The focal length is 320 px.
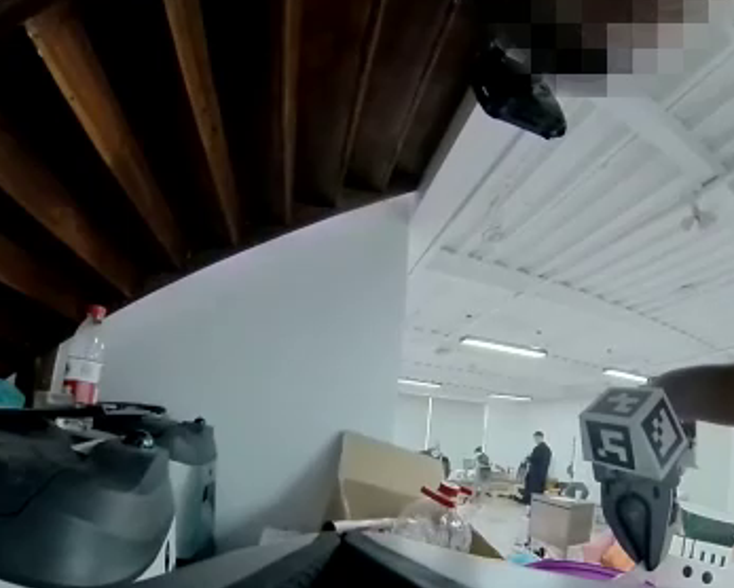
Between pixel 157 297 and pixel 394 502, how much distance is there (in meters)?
1.424

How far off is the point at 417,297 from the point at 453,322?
791 millimetres

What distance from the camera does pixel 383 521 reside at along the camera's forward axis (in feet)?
2.695

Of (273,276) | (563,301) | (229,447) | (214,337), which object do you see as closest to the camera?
(229,447)

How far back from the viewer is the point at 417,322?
401.8cm

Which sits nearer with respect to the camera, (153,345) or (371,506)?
(371,506)

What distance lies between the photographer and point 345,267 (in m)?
1.651

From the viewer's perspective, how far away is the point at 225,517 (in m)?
1.084

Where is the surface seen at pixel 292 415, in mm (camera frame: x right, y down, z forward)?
(-335, 543, 1341)

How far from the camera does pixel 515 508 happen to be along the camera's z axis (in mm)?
4352

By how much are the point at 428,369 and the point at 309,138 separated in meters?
4.036

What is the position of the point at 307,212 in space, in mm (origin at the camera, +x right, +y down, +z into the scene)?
(-291, -417, 1627)

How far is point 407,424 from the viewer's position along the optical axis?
15.976 feet

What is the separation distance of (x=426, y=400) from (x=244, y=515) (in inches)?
171.10

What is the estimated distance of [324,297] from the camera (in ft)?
5.141

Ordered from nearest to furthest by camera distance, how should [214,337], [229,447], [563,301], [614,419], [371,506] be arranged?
[614,419]
[371,506]
[229,447]
[214,337]
[563,301]

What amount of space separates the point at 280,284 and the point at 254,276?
0.128m

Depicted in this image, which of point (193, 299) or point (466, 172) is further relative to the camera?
point (466, 172)

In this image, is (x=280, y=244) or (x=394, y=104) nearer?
(x=394, y=104)

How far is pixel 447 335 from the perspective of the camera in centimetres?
411.8

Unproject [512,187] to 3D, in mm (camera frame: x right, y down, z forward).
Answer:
(864, -661, 1885)

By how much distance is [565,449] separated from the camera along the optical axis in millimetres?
4723

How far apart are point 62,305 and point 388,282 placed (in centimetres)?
155.2
